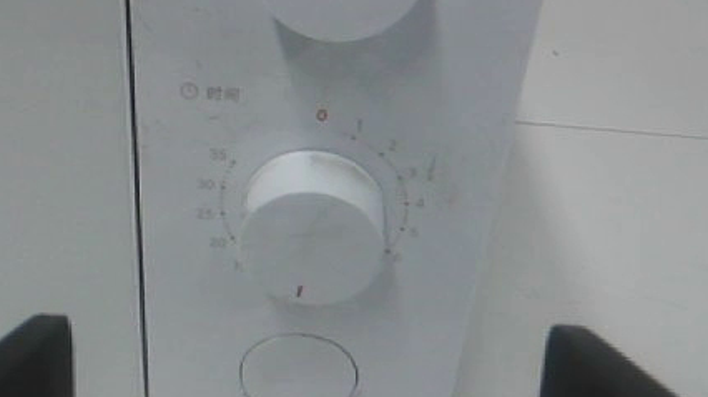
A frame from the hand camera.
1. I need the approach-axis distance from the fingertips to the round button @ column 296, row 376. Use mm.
Roughly 108 millimetres.
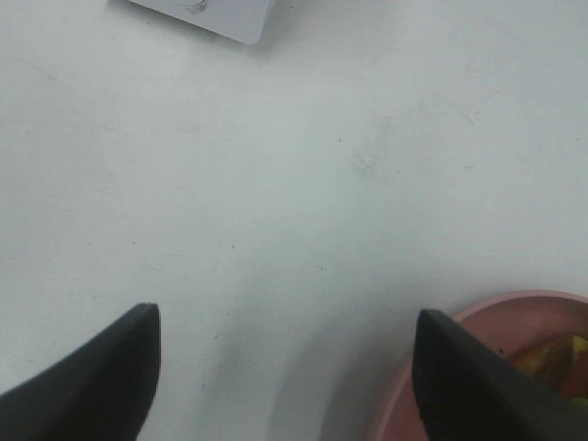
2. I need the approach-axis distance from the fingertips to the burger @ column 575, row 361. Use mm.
Roughly 72 millimetres.
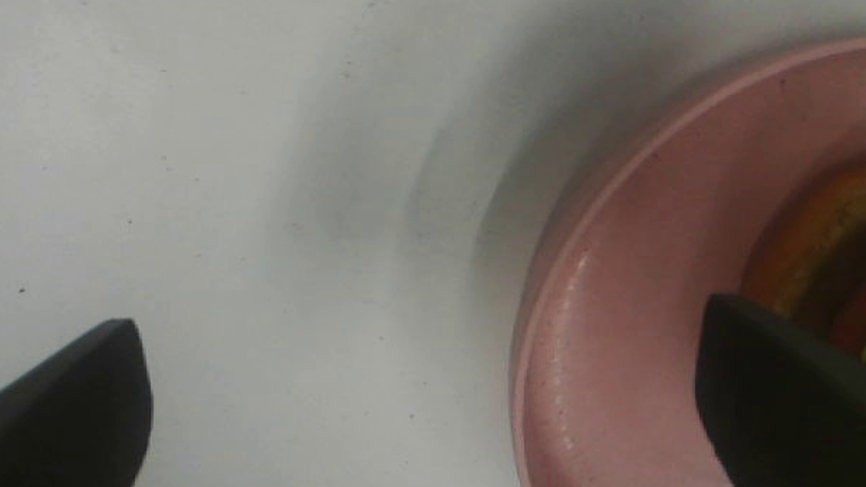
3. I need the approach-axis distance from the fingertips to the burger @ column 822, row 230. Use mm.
Roughly 89 millimetres.
